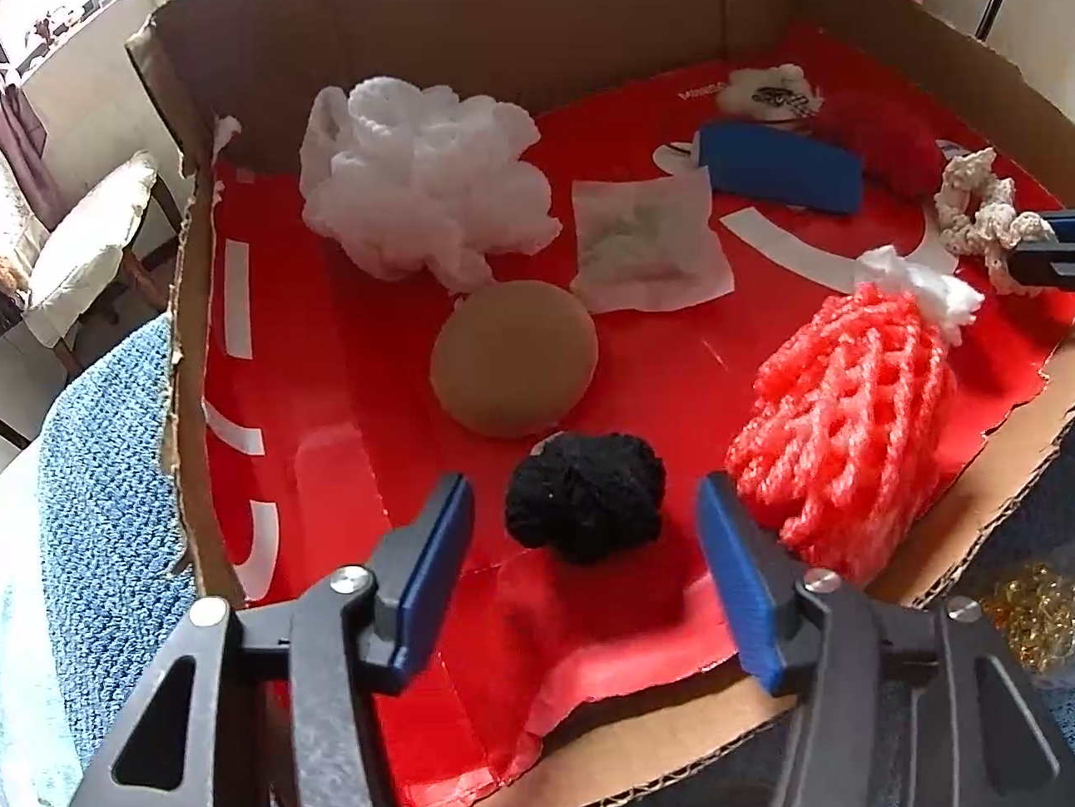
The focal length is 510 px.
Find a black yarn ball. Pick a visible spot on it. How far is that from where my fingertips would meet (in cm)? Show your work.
Where the fingertips would meet: at (583, 486), depth: about 13.1 cm
Black yarn ball: at (583, 505), depth: about 11.4 cm
Forward = object depth - fingertip depth = 11.4 - 13.1 = -1.7 cm
Right of the fingertips: about 0.0 cm
Down from the fingertips: about 0.0 cm
Straight-line distance = sqrt(forward^2 + right^2 + down^2) = sqrt((-1.7)^2 + 0.0^2 + 0.0^2) = 1.7 cm
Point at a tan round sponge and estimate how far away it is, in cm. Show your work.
Pixel: (512, 359)
Opposite edges: (479, 435), (548, 283)
Size in pixels = sqrt((548 - 479)^2 + (435 - 283)^2) = 167 px
Real size: about 5.6 cm
Depth = focal length * real size / size in pixels = 510 * 5.6 / 167 = 17.1 cm
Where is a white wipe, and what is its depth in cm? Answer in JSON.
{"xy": [646, 246], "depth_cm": 18.2}
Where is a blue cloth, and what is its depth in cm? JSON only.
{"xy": [783, 167], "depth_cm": 20.3}
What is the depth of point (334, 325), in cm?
16.5
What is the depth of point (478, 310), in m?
0.17
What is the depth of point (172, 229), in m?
1.32
